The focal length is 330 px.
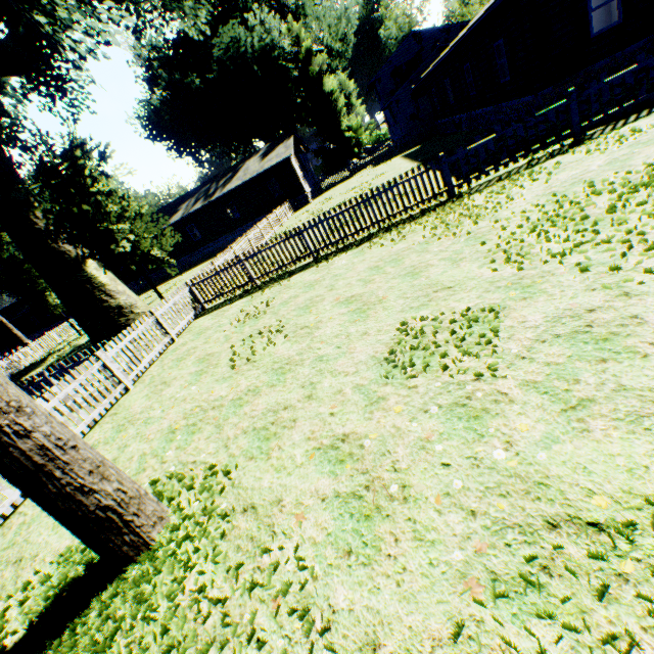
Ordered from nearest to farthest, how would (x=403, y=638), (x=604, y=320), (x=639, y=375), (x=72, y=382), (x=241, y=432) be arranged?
1. (x=403, y=638)
2. (x=639, y=375)
3. (x=604, y=320)
4. (x=241, y=432)
5. (x=72, y=382)

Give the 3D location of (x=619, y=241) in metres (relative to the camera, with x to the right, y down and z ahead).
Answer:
(3.99, -1.16, 4.46)

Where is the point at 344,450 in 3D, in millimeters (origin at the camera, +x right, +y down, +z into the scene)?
(198, 1366, 3627)

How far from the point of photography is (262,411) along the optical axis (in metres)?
5.05

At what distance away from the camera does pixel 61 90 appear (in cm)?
2378

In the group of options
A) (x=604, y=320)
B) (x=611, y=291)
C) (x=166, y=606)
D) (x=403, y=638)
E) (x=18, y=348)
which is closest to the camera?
(x=403, y=638)

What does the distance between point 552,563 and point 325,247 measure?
10552 millimetres

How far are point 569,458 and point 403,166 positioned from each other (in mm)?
24159

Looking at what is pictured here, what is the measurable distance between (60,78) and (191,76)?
14257 mm

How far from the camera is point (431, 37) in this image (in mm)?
37875

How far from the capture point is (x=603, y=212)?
17.5ft

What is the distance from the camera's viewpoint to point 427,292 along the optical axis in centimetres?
579

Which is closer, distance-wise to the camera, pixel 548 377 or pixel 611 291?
pixel 548 377

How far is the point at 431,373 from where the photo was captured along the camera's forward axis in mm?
4016

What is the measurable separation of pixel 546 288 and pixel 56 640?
266 inches

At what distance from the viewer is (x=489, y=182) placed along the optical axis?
32.0 ft

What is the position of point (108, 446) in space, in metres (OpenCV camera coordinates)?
(-4.37, 2.38, 6.55)

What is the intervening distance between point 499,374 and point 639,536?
1718mm

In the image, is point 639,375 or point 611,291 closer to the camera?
point 639,375

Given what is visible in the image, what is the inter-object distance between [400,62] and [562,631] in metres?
50.7

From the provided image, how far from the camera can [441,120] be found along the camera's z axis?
93.2 feet

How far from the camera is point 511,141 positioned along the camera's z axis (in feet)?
31.5

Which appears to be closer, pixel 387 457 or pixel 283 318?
pixel 387 457
